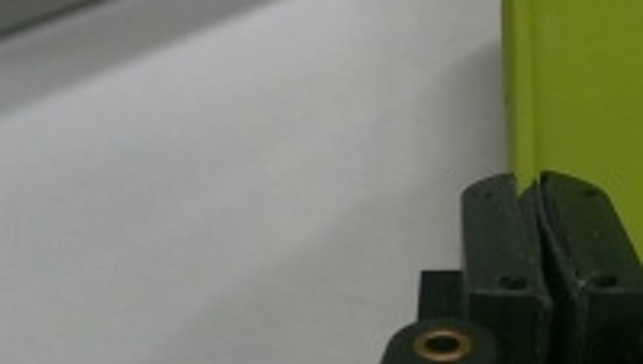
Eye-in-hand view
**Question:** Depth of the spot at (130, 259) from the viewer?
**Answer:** approximately 144 mm

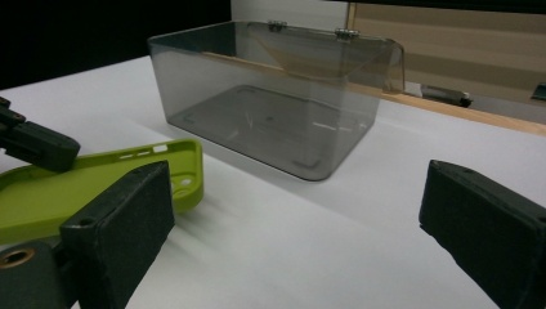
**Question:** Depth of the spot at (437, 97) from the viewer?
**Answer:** approximately 1876 mm

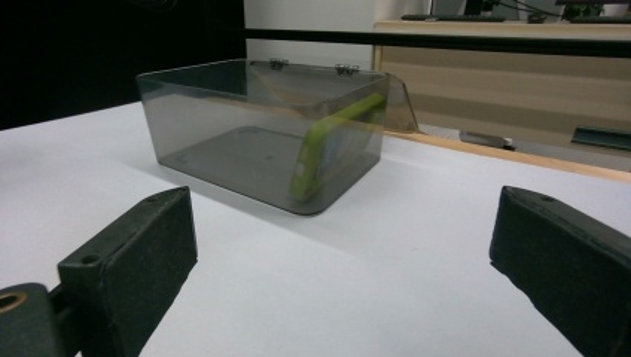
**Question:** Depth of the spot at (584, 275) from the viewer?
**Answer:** approximately 67 mm

